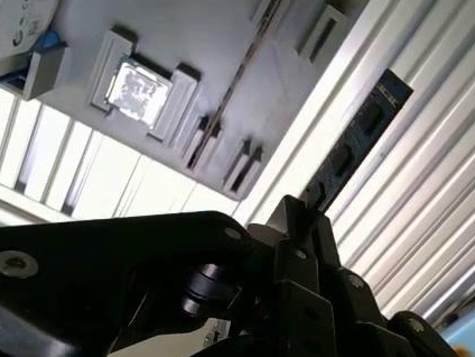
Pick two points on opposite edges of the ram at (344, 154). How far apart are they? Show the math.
Actual size ~ 4.8 cm
Opposite edges: (313, 198), (400, 78)
Apparent size = sqrt((400 - 313)**2 + (198 - 78)**2) = 148 px
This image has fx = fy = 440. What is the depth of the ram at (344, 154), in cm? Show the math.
Distance from the camera = focal length * actual size / apparent size = 440 * 4.8 / 148 = 14.3 cm
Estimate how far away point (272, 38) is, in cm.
29.6
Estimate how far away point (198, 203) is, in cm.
36.9
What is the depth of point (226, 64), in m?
0.305
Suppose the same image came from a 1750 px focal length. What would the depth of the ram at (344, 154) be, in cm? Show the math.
Distance from the camera = focal length * actual size / apparent size = 1750 * 4.8 / 148 = 56.8 cm
